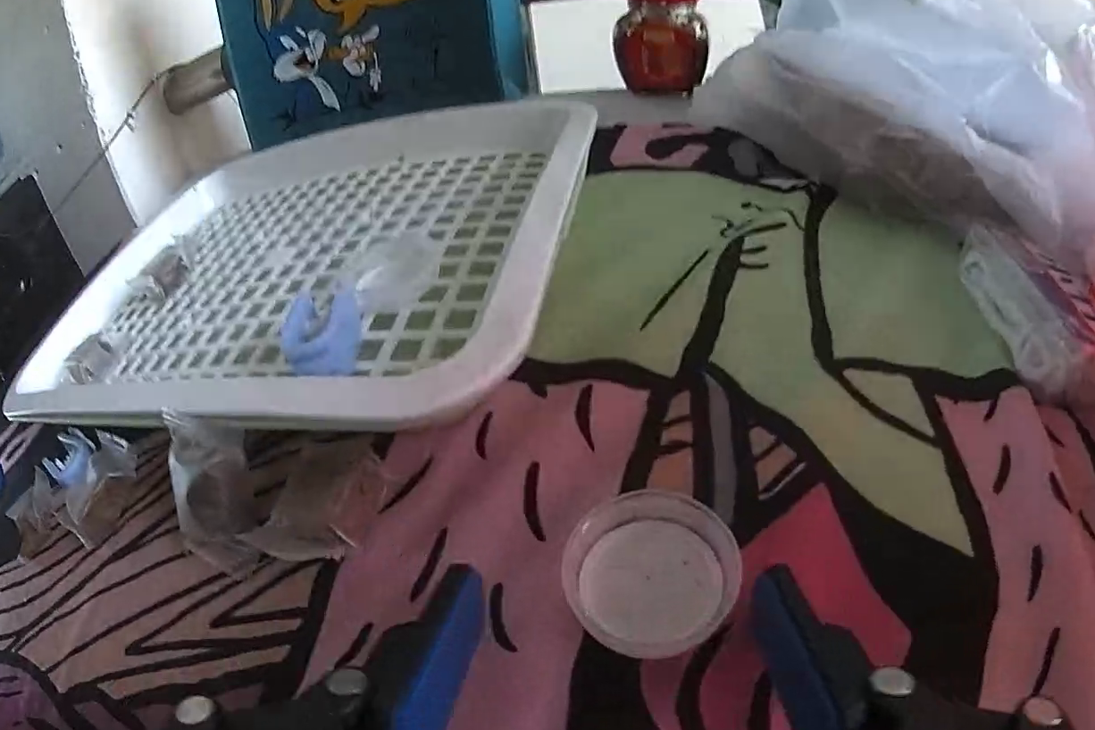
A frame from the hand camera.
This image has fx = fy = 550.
With respect to the big plastic bag near x=925, y=59, what is the relative position of the white slotted tray near x=488, y=180 along the camera's left/right, up/down and forward/back axes? Measure in centimeters.
Answer:
Left 24.2 cm, down 7.4 cm, forward 4.7 cm
Toward the small round lid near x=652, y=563: must the big plastic bag near x=925, y=59 shift left or right in the frame?
Answer:
Left
To place the big plastic bag near x=925, y=59 at the small round lid, would a person move it down or up in the picture?
Answer:
Down
Is the small round lid wider than a width of 6 cm?
Answer:
No
